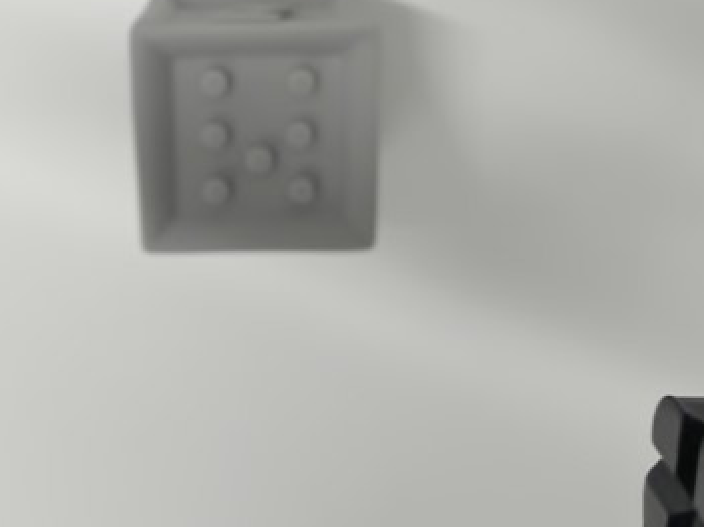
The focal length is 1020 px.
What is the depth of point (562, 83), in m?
0.277
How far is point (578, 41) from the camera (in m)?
0.274
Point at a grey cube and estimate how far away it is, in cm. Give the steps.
Position in the image: (258, 85)
Edges: (136, 122), (377, 119)
Apparent size = sqrt((377 - 136)**2 + (122 - 119)**2) = 241 px
Real size ~ 5.4 cm
Distance from the camera = focal length * real size / apparent size = 1020 * 5.4 / 241 = 22.9 cm
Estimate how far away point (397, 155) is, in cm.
28.3
